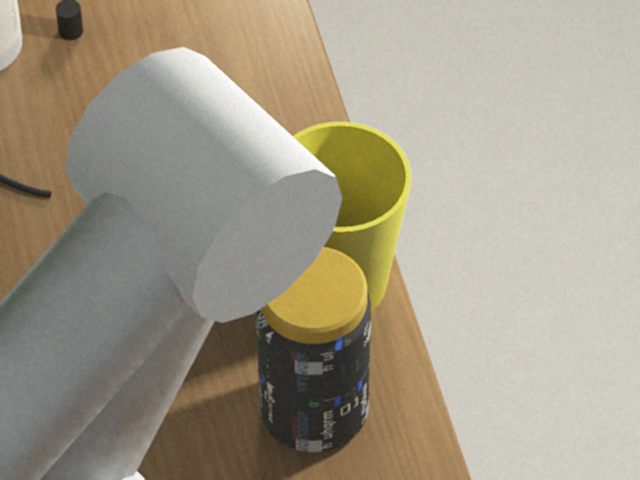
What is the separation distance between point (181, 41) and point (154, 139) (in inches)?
22.82

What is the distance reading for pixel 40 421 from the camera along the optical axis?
3.896 feet

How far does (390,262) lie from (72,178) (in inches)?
15.79

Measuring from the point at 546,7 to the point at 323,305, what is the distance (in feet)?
4.237

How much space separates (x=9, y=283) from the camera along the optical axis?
5.342 feet

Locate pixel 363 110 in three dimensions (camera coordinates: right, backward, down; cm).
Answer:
(4.5, -260.2, -13.5)

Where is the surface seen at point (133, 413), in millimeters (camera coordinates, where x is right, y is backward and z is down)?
(-93, -1248, 87)

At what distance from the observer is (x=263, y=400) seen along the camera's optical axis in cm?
153.2

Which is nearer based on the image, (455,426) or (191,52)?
(191,52)

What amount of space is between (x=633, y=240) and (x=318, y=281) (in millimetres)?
1081

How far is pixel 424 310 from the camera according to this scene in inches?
96.32

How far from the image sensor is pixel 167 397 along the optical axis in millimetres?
1258

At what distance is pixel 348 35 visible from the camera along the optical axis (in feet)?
8.745

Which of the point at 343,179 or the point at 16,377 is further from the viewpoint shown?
the point at 343,179

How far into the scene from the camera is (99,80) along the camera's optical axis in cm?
173.4

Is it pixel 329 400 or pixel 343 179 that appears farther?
pixel 343 179

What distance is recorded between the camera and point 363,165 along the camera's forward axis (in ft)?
5.198
